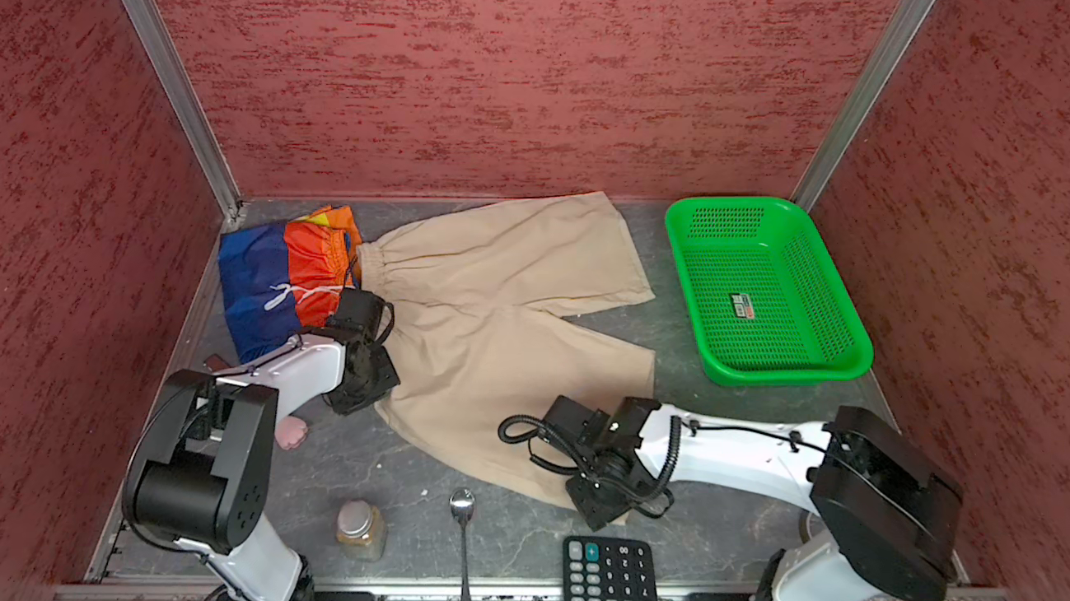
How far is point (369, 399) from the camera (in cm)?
86.5
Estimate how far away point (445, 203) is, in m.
1.252
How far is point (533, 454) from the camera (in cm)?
70.9
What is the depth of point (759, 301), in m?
1.085
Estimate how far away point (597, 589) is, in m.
0.764
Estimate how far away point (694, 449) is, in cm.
56.0
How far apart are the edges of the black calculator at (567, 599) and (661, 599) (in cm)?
11.9
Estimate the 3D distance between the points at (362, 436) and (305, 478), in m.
0.098
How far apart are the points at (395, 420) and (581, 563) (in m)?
0.335
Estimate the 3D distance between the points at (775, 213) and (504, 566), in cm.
79.3
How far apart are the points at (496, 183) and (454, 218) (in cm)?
13.1
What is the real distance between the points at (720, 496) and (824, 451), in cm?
44.6
